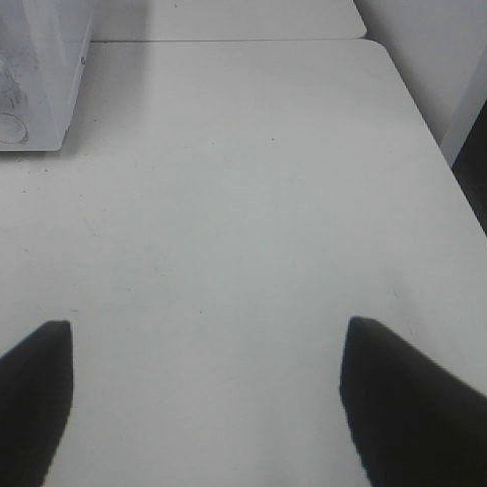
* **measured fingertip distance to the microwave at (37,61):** 39 cm
